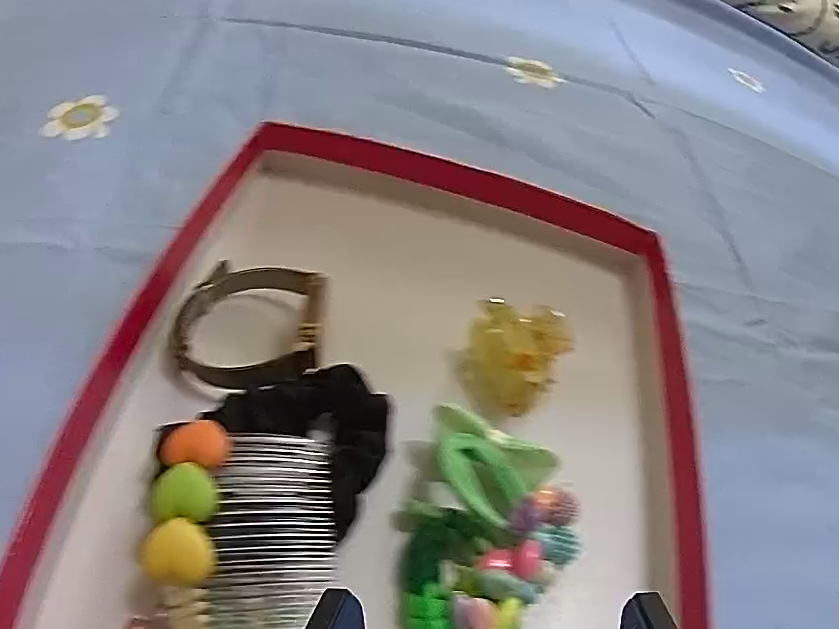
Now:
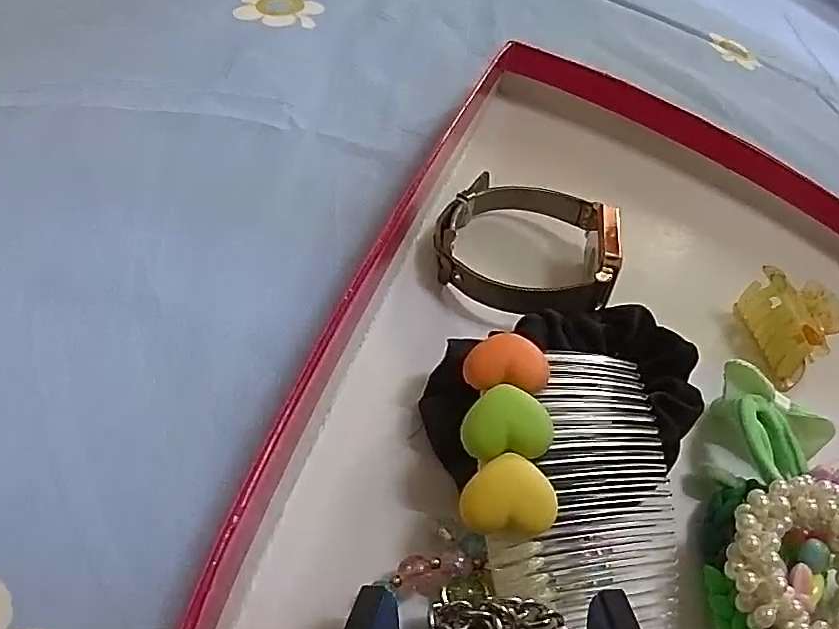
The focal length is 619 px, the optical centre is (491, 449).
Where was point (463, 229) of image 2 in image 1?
[202, 317]
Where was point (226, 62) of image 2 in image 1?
[31, 184]
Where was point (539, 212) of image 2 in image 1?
[274, 288]
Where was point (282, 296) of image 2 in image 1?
[56, 401]
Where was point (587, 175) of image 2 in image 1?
[342, 235]
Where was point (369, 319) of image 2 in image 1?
[118, 412]
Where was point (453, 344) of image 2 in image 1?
[162, 429]
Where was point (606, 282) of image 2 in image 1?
[305, 350]
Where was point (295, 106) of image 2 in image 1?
[80, 221]
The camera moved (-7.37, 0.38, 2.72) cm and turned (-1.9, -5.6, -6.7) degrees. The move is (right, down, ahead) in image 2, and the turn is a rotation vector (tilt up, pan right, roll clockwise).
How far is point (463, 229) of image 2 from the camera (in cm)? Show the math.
In image 1: (202, 317)
Lens distortion: too large to triangulate
Depth ≈ 20.2 cm
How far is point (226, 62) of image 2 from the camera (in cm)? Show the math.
In image 1: (31, 184)
Lens distortion: too large to triangulate
Depth ≈ 21.0 cm
